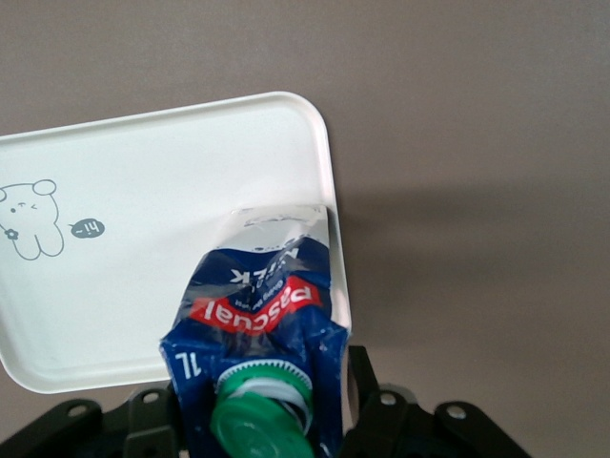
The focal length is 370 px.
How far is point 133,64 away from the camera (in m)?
0.265

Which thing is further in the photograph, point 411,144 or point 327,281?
point 411,144

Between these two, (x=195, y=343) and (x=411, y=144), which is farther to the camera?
(x=411, y=144)

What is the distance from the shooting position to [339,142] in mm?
278

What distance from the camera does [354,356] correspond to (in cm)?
14.3

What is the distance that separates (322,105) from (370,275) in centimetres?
13.9

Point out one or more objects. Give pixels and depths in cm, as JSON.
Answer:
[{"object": "milk", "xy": [262, 315], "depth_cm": 12.1}]

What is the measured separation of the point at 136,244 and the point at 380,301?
205mm

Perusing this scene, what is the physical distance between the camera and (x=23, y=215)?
0.954 ft

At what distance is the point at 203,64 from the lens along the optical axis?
0.265 meters

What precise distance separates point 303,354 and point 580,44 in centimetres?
30.0

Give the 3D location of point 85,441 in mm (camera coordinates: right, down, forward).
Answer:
(-61, 57, 100)

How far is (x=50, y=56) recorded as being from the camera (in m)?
0.264

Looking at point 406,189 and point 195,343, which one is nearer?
point 195,343

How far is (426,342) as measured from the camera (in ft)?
1.050

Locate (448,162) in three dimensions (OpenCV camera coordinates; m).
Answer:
(0.108, -0.052, 0.282)

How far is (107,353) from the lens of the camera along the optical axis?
32.2 cm

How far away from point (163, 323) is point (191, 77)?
200mm
